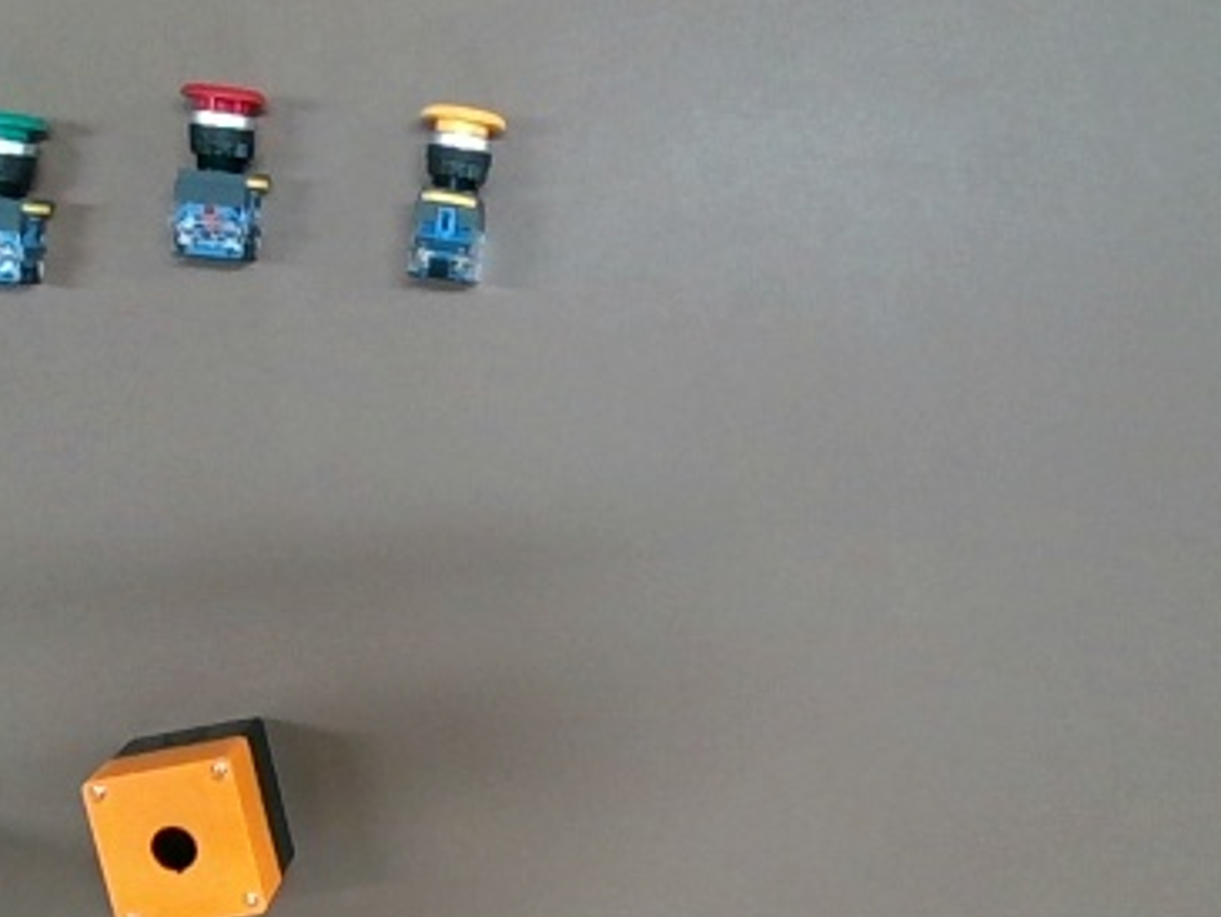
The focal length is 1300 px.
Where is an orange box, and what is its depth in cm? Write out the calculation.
Location: (189, 821)
Edge pixels: (98, 849), (281, 809)
Size in the image = √((281 − 98)² + (849 − 809)²) = 187 px
Physical size ≈ 8.6 cm
Distance = focal length × physical size / size in the image = 1300 × 8.6 / 187 = 59.8 cm
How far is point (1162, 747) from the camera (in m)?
0.648
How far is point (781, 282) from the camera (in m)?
0.619
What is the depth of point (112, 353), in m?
0.632
